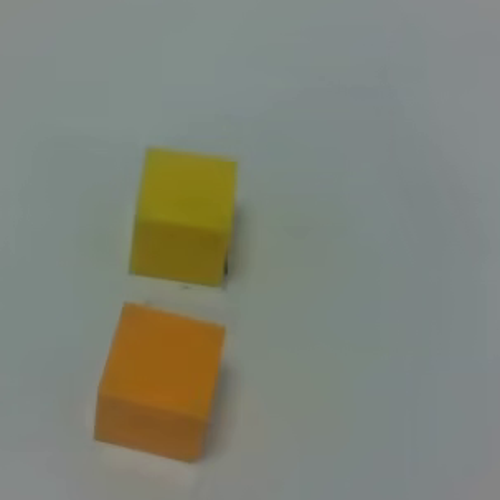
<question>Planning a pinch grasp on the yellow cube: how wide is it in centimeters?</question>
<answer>4.0 cm</answer>
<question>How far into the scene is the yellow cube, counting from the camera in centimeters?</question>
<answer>41.1 cm</answer>
